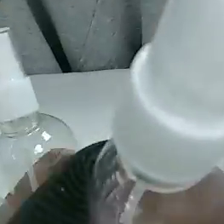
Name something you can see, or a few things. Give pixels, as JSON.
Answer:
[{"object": "clear bottle", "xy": [170, 206]}]

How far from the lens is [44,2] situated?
431 mm

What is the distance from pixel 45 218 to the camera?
97 millimetres

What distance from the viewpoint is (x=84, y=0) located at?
1.331ft

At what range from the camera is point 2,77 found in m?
0.201

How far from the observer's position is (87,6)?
41.1 centimetres

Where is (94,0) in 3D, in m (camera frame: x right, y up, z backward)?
(-0.018, 0.115, -0.402)

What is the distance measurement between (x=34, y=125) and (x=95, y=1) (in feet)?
0.735

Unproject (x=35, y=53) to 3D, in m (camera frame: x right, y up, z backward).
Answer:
(-0.090, 0.070, -0.483)

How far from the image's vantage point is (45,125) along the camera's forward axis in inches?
8.67

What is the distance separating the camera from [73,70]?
0.500 meters

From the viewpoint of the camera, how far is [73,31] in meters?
0.444
